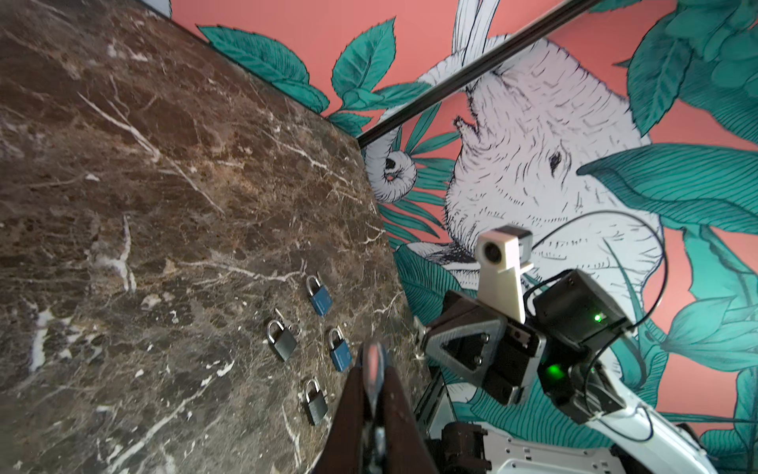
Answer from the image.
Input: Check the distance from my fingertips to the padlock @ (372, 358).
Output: Around 1.1 centimeters
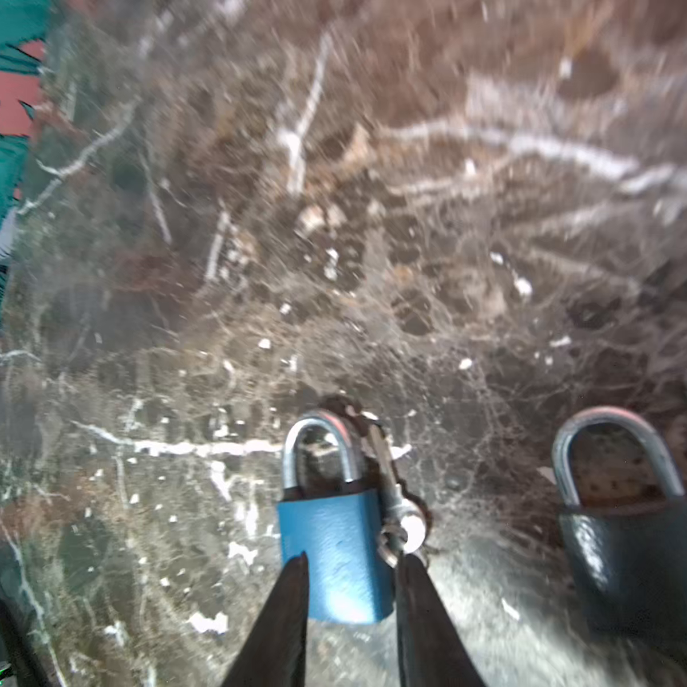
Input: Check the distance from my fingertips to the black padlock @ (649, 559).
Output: Around 7.1 centimeters
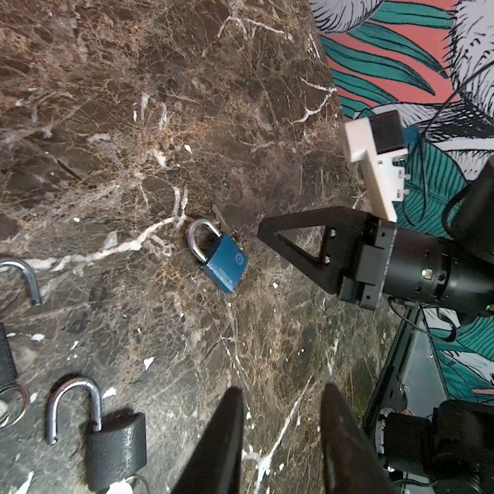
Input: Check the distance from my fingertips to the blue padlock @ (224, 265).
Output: Around 18.5 centimeters
